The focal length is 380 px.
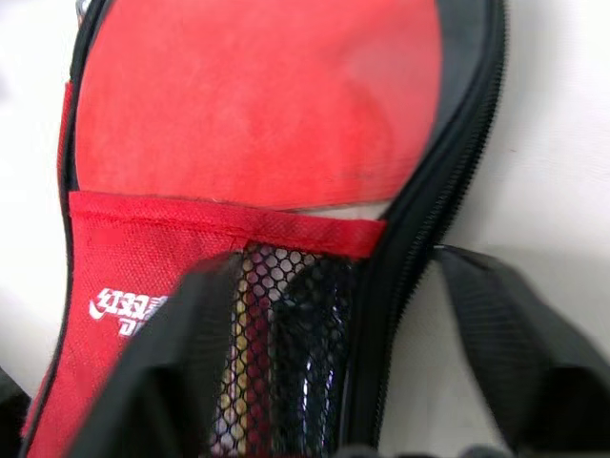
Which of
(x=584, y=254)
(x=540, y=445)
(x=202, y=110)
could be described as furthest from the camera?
(x=202, y=110)

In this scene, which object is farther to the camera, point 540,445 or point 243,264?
point 243,264

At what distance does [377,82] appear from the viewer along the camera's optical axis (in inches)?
4.23

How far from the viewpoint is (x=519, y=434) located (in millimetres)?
70

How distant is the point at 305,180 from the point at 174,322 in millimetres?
61

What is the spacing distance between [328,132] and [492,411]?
82 millimetres

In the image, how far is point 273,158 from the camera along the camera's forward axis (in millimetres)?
119

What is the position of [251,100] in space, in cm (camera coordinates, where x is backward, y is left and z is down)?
(-12.3, 1.6, -4.2)

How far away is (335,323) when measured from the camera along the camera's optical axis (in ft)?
0.333

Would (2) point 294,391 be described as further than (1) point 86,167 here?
No

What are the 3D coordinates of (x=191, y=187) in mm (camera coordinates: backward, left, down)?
(-130, 38, -14)

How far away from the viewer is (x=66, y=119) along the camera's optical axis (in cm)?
16.7

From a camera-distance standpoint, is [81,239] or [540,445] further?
[81,239]

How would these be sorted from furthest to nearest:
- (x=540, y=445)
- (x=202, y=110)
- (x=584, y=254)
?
1. (x=202, y=110)
2. (x=584, y=254)
3. (x=540, y=445)

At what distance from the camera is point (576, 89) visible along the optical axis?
0.103m

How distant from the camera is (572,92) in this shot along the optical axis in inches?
4.08

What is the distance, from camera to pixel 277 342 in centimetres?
10.7

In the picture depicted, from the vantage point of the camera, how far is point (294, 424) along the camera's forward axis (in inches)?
4.12

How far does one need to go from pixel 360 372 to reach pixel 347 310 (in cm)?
1.7

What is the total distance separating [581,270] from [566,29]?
2.67 inches

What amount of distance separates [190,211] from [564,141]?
111mm

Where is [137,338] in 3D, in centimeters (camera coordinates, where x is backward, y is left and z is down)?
(-6.6, 2.9, 1.9)

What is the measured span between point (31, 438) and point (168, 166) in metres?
0.115
